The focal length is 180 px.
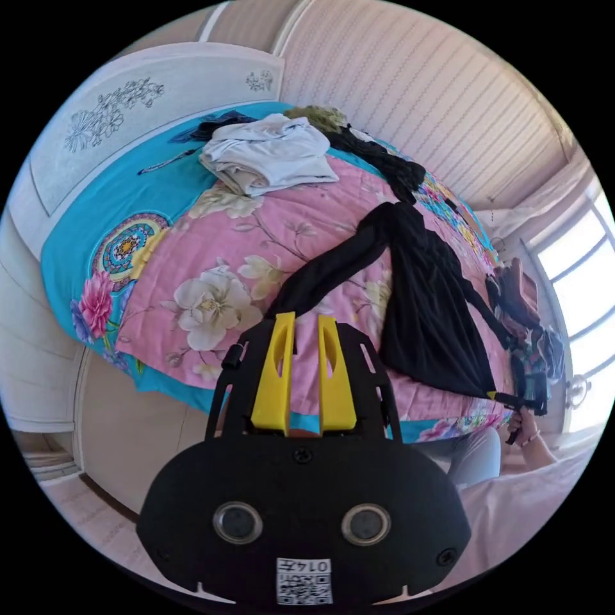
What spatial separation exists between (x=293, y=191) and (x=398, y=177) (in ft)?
1.83

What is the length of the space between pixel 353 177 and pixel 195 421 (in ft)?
3.56

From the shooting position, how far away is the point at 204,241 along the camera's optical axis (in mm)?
245

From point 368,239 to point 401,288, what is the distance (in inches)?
4.75

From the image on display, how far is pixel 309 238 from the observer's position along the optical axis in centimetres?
31.7

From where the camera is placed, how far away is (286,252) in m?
0.29

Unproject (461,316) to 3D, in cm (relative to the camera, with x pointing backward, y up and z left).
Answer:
(-39.8, -0.8, -42.3)

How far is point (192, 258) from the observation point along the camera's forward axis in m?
0.23

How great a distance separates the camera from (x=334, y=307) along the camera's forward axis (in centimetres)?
28.5

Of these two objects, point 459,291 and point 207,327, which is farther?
point 459,291

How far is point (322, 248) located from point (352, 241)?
6.2 centimetres

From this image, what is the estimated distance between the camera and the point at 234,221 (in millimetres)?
277

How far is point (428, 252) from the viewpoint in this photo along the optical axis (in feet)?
1.44

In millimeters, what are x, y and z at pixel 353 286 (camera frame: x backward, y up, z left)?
(-312, 49, -78)

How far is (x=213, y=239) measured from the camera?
0.820 ft

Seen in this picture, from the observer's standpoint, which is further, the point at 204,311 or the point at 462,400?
the point at 462,400

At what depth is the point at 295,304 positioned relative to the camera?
251mm

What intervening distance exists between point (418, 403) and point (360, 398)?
0.32m

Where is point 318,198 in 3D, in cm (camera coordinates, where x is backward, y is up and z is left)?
(-37.6, 27.1, -2.0)

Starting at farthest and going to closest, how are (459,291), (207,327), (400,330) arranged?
(459,291) → (400,330) → (207,327)

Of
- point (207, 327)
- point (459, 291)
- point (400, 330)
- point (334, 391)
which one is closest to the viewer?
point (334, 391)

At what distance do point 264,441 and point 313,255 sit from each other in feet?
0.95

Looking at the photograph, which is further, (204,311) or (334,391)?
(204,311)
